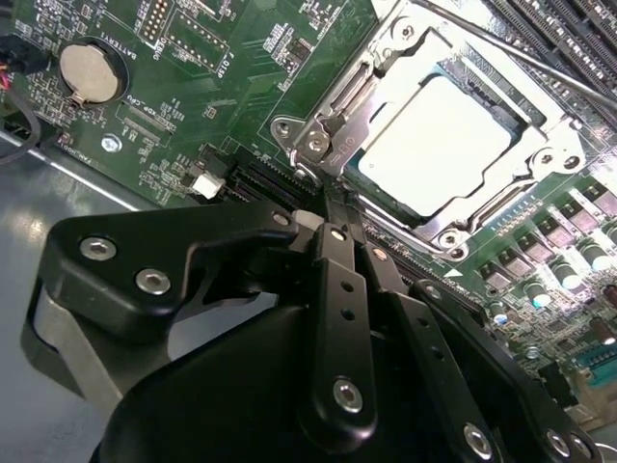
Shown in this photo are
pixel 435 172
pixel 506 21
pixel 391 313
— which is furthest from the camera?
pixel 435 172

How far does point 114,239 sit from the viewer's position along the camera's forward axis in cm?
7.7

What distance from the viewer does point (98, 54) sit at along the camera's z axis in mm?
127

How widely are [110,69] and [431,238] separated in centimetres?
13.6

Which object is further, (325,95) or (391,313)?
(325,95)

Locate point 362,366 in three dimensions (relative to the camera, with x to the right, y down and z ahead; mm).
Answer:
(10, 25, 71)

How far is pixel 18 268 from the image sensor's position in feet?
0.590

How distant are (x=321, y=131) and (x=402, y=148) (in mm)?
30

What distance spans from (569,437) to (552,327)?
13.6 centimetres

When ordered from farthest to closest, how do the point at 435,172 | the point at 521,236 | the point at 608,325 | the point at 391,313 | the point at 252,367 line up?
the point at 608,325
the point at 521,236
the point at 435,172
the point at 391,313
the point at 252,367

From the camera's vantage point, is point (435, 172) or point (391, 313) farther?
point (435, 172)

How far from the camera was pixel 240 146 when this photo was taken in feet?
0.489

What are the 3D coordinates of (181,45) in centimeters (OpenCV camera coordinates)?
(-4.3, -6.3, 13.0)

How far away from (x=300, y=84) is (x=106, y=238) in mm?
87

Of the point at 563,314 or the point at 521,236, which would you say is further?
the point at 563,314

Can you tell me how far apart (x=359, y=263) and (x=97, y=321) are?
0.076 m

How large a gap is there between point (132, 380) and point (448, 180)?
4.82 inches

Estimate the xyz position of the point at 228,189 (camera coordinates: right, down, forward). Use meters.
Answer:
(-0.032, -0.016, 0.154)

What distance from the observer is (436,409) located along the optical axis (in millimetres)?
68

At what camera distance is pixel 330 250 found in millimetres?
107

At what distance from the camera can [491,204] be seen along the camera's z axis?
0.494ft

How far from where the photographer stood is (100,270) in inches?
2.71

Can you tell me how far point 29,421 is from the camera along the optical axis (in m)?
0.229
